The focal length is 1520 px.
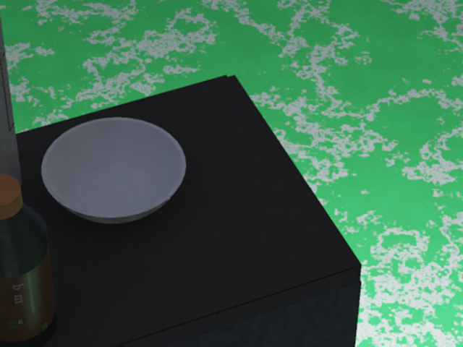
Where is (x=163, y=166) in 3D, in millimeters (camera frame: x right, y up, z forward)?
(-53, 5, 1200)

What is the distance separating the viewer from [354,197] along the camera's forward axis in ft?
6.55

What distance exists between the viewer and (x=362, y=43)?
2226mm

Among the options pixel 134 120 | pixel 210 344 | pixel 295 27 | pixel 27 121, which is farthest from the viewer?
pixel 295 27

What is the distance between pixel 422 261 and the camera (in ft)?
6.29

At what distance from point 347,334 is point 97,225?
0.21m

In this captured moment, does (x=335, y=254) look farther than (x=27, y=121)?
No

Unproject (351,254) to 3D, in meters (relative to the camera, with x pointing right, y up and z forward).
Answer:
(0.091, -0.061, 1.152)

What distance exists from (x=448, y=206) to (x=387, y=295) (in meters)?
0.18

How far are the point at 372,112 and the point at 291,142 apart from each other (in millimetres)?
129

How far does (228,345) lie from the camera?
111.9 cm

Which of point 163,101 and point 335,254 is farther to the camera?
point 163,101

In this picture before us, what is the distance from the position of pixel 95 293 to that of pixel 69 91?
1.05 meters

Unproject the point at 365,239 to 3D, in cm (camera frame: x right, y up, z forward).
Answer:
(17.1, -8.4, 194.4)

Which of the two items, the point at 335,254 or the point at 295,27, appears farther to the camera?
the point at 295,27

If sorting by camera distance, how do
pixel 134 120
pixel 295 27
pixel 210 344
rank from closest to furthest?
pixel 210 344 → pixel 134 120 → pixel 295 27

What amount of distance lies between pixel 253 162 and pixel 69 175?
148 millimetres

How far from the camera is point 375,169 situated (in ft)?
6.68

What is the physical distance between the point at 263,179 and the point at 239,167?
0.02 meters

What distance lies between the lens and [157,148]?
1207 millimetres

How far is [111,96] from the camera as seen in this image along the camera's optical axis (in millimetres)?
2138

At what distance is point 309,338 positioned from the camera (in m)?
1.16

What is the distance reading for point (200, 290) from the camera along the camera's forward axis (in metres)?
1.13
